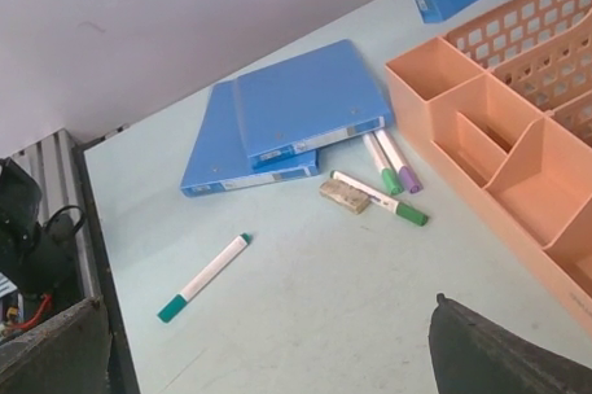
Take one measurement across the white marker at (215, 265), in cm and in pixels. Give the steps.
Actual size ~ 12.3 cm
Edge pixels: (161, 319), (248, 234)
Size in pixels = sqrt((248 - 161)**2 + (319 - 234)**2) = 122 px
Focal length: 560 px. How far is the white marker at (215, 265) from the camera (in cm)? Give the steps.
Depth = focal length * actual size / size in pixels = 560 * 12.3 / 122 = 56.5 cm
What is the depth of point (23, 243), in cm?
55.9
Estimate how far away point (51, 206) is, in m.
0.739
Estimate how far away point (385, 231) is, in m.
0.539
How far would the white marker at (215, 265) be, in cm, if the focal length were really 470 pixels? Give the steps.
Depth = focal length * actual size / size in pixels = 470 * 12.3 / 122 = 47.4 cm
